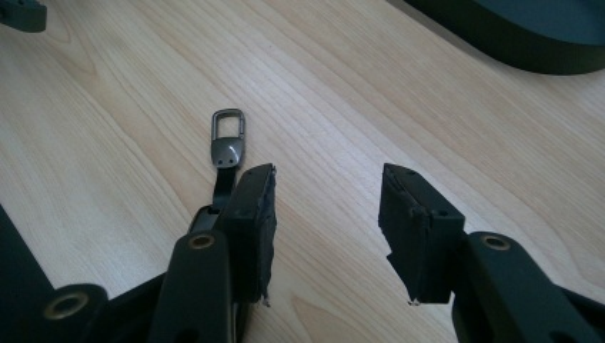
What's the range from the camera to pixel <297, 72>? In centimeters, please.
21.7
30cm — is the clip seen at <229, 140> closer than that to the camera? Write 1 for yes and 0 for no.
1
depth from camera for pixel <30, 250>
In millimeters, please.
190
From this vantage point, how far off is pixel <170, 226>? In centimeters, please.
19.0
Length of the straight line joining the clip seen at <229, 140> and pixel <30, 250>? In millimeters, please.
140
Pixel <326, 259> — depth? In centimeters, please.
17.9
